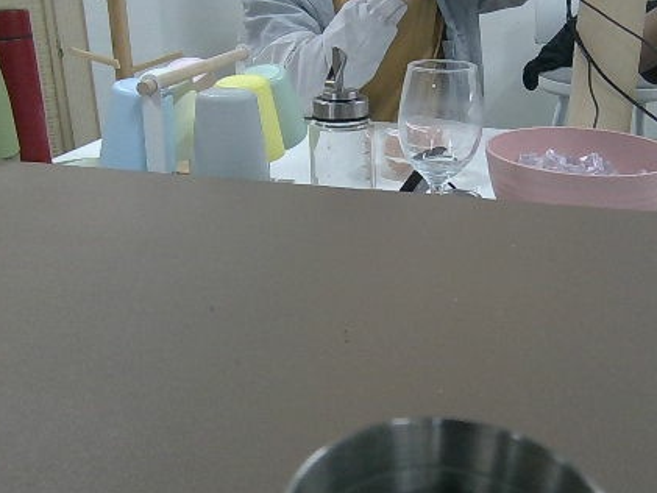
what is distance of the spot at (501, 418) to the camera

~310 millimetres

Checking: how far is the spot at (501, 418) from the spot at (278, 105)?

~543 millimetres

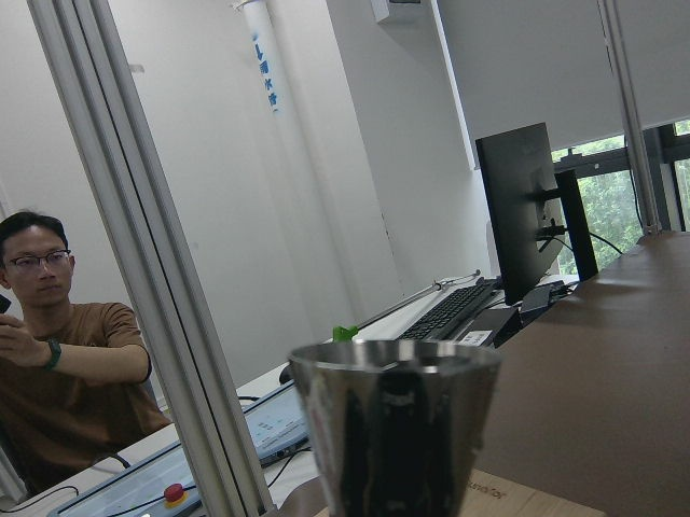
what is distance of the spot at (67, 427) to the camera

~1303 millimetres

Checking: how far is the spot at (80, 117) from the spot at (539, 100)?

~2538 millimetres

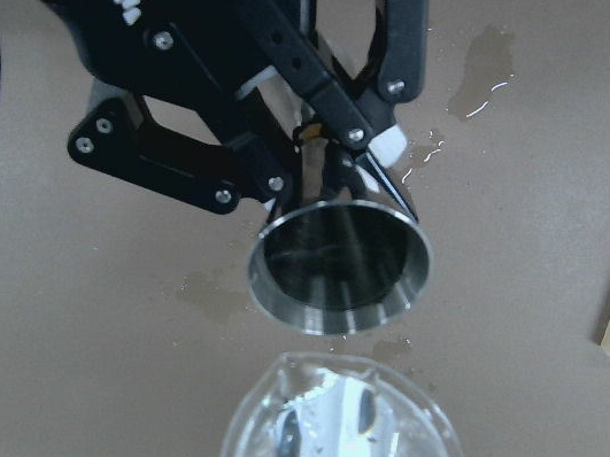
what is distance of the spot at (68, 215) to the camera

~381 millimetres

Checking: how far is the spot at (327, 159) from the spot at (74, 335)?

~333 millimetres

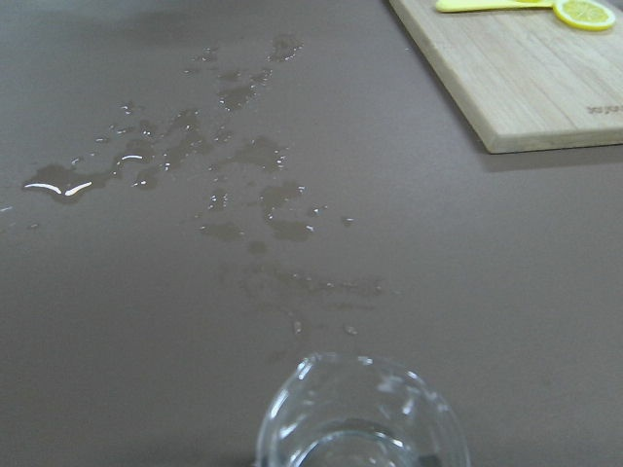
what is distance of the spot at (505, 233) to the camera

~283 millimetres

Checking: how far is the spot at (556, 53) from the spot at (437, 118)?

~150 millimetres

